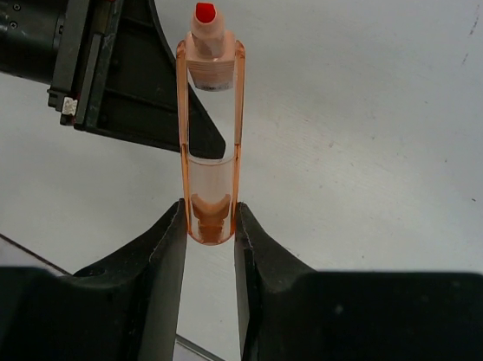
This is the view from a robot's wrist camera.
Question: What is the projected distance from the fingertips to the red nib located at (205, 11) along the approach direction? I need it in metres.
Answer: 0.027

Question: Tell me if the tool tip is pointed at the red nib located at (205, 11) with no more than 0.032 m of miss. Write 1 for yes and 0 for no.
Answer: 0

